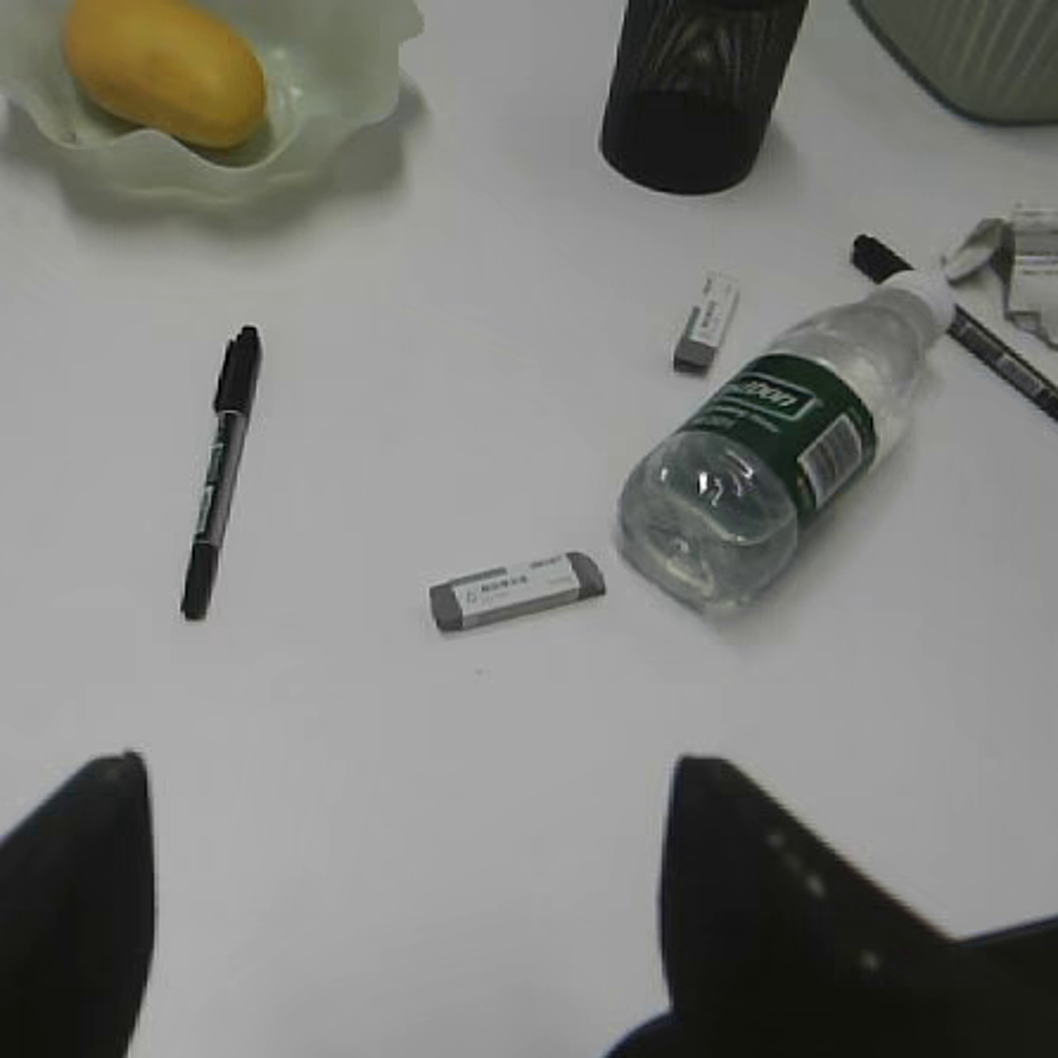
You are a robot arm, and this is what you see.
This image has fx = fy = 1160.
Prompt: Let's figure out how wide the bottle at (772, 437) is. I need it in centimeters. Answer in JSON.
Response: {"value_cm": 5.2}

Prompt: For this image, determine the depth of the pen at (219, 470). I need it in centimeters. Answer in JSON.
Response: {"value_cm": 44.1}

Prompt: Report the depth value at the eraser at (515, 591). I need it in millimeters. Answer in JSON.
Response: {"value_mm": 412}

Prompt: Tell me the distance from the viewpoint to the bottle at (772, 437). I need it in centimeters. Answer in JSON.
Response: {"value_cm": 38.1}

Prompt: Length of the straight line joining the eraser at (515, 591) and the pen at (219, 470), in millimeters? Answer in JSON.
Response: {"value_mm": 122}

